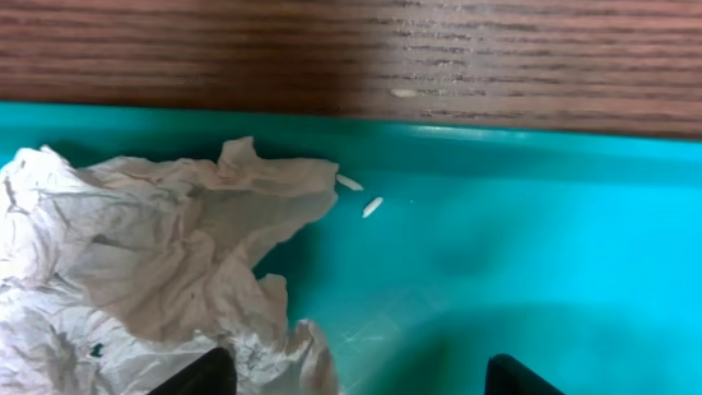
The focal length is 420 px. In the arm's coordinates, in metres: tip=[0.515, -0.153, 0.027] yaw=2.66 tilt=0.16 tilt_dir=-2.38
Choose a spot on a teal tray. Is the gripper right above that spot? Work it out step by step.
Teal tray: at (559, 249)
Going straight down, the gripper lands at: (354, 317)
Gap right in the image ≈ 0.057 m
Gap up in the image ≈ 0.021 m
Image right, in the arm's axes = (cos(yaw), sin(yaw)) = (cos(2.66), sin(2.66)) = (-0.886, 0.463)
Image up, in the arm's axes = (-sin(yaw), cos(yaw)) = (-0.463, -0.886)
Move = gap right * image right + gap up * image up = 0.057 * (-0.886, 0.463) + 0.021 * (-0.463, -0.886) = (-0.060, 0.008) m
Goal = tip + move = (0.515, -0.153) + (-0.060, 0.008) = (0.455, -0.145) m
Distance to move = sqrt((-0.060)^2 + 0.008^2) = 0.061 m
Lined up (within 0.02 m)? 0.061 >= 0.02, so no
